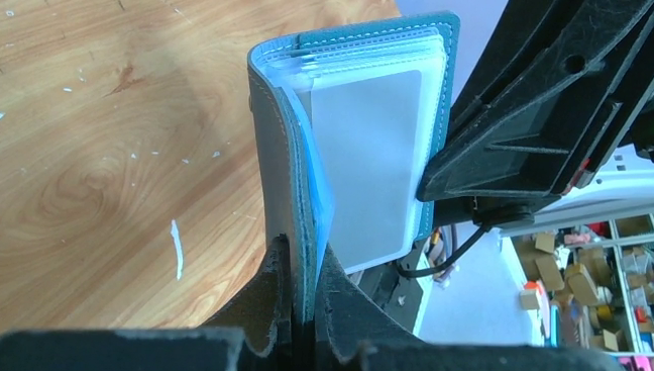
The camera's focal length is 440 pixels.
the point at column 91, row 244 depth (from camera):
204mm
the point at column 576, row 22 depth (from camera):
183mm
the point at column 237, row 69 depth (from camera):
323mm
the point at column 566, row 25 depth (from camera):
186mm
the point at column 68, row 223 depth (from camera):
197mm
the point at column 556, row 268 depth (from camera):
3994mm
